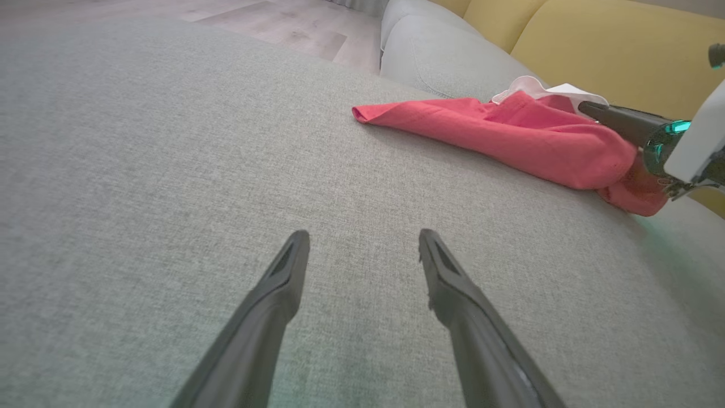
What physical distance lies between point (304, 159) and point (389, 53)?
1.07 meters

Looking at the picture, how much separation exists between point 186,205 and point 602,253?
11.19 inches

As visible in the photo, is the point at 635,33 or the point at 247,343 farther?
the point at 635,33

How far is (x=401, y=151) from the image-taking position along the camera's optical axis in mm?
224

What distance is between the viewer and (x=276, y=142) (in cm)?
19.0

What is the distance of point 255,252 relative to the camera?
0.14 m

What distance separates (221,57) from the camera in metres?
0.27

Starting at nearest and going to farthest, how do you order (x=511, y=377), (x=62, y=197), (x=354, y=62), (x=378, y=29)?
(x=511, y=377), (x=62, y=197), (x=354, y=62), (x=378, y=29)

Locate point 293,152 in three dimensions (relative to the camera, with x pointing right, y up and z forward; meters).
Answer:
(-0.047, 0.044, 0.187)

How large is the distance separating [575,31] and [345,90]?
118.9cm

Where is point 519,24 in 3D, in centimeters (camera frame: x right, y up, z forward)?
(79.7, 97.8, 136.4)

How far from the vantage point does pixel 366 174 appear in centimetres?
19.2

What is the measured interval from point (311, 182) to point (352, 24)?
2.75 metres

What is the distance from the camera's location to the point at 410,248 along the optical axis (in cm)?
16.1

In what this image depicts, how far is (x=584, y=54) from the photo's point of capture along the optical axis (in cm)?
90.1

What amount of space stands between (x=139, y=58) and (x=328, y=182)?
21.1cm

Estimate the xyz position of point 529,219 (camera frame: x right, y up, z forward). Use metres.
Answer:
(0.127, -0.002, 0.208)

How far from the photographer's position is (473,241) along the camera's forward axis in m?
0.18

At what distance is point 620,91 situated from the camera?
2.416 ft

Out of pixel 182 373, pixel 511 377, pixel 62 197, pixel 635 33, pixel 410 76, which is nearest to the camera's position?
pixel 511 377

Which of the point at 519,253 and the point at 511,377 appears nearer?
the point at 511,377

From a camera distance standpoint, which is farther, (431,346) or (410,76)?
(410,76)

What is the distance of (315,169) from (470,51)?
2.823 ft
